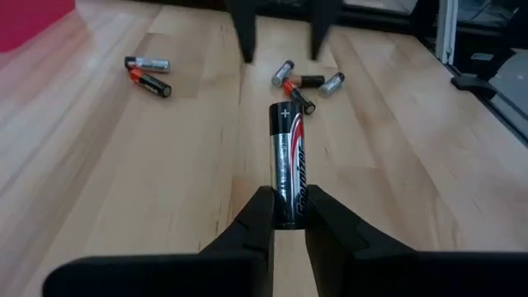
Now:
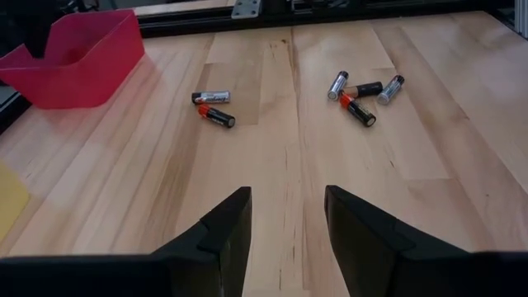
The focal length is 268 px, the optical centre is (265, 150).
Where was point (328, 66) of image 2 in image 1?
[276, 55]
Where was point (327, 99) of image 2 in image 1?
[270, 84]
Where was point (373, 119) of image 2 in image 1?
[312, 107]
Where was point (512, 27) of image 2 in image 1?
[434, 53]
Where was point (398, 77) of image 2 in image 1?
[340, 75]
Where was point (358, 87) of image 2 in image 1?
[302, 77]
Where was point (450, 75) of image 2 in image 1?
[384, 82]
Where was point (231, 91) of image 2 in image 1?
[171, 61]
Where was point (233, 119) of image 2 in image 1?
[169, 88]
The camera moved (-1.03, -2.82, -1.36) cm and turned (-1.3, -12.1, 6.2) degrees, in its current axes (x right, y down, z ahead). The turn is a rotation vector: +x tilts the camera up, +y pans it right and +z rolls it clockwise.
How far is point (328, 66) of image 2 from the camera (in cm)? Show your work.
Same point in image 1: (276, 55)
Lens distortion: small
With the camera's turn undone = (276, 55) rotated by (1.3, 12.1, -6.2) degrees = (323, 42)
Parallax in y = 42 − 66 = -24 px
Pixels from centre = 42 − 150 = -108 px
Depth = (focal length × move down − pixels from centre × move ahead) / parallax = (268 × (-2.82) − (-108) × (-1.36)) / (-24) = (-755.76 − 146.88) / (-24) = -902.64 / (-24) = 37.6 cm
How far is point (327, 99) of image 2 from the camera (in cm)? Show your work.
Same point in image 1: (270, 84)
Lens distortion: small
With the camera's turn undone = (270, 84) rotated by (1.3, 12.1, -6.2) degrees = (320, 73)
Parallax in y = 73 − 99 = -26 px
Pixels from centre = 73 − 150 = -77 px
Depth = (focal length × move down − pixels from centre × move ahead) / parallax = (268 × (-2.82) − (-77) × (-1.36)) / (-26) = (-755.76 − 104.72) / (-26) = -860.48 / (-26) = 33.1 cm
